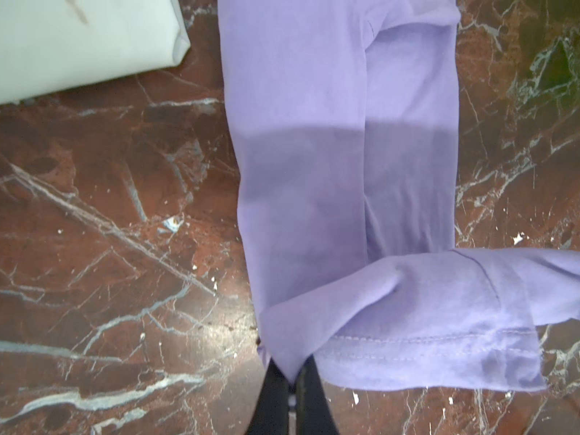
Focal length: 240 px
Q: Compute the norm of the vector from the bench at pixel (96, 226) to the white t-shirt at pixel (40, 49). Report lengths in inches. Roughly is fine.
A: 4 inches
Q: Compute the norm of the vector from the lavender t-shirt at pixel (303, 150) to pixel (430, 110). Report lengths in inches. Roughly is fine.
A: 5 inches
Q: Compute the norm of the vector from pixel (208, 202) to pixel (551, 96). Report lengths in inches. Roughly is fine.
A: 13 inches
